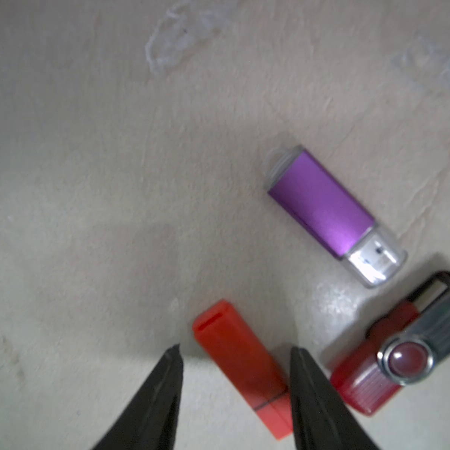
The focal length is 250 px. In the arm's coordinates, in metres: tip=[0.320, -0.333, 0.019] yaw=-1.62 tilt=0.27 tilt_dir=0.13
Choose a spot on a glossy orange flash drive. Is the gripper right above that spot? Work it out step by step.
Glossy orange flash drive: pixel (240, 366)
Going straight down, the gripper lands at: (240, 361)
Gap right in the picture ≈ 0.001 m
Gap up in the picture ≈ 0.003 m
Picture right, in the arm's axes = (cos(yaw), sin(yaw)) = (cos(-1.62), sin(-1.62)) = (-0.049, -0.999)
Picture up, in the arm's axes = (-sin(yaw), cos(yaw)) = (0.999, -0.049)
Move = gap right × picture right + gap up × picture up = 0.001 × (-0.049, -0.999) + 0.003 × (0.999, -0.049) = (0.003, -0.001) m
Target = tip + move = (0.320, -0.333) + (0.003, -0.001) = (0.323, -0.334) m
Distance to move = √(0.003² + (-0.001)²) = 0.003 m
Lined up (within 0.02 m)? 0.003 < 0.02, so yes
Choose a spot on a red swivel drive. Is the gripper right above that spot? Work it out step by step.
Red swivel drive: pixel (435, 331)
Going straight down, the gripper lands at: (240, 361)
Gap right in the picture ≈ 0.061 m
Gap up in the picture ≈ 0.021 m
Picture right, in the arm's axes = (cos(yaw), sin(yaw)) = (cos(-1.62), sin(-1.62)) = (-0.049, -0.999)
Picture up, in the arm's axes = (-sin(yaw), cos(yaw)) = (0.999, -0.049)
Move = gap right × picture right + gap up × picture up = 0.061 × (-0.049, -0.999) + 0.021 × (0.999, -0.049) = (0.018, -0.062) m
Target = tip + move = (0.320, -0.333) + (0.018, -0.062) = (0.338, -0.395) m
Distance to move = √(0.018² + (-0.062)²) = 0.065 m
Lined up (within 0.02 m)? 0.065 ≥ 0.02, so no
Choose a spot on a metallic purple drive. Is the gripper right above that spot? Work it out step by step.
Metallic purple drive: pixel (322, 203)
Going straight down, the gripper lands at: (240, 361)
Gap right in the picture ≈ 0.026 m
Gap up in the picture ≈ 0.057 m
Picture right, in the arm's axes = (cos(yaw), sin(yaw)) = (cos(-1.62), sin(-1.62)) = (-0.049, -0.999)
Picture up, in the arm's axes = (-sin(yaw), cos(yaw)) = (0.999, -0.049)
Move = gap right × picture right + gap up × picture up = 0.026 × (-0.049, -0.999) + 0.057 × (0.999, -0.049) = (0.056, -0.029) m
Target = tip + move = (0.320, -0.333) + (0.056, -0.029) = (0.376, -0.362) m
Distance to move = √(0.056² + (-0.029)²) = 0.063 m
Lined up (within 0.02 m)? 0.063 ≥ 0.02, so no
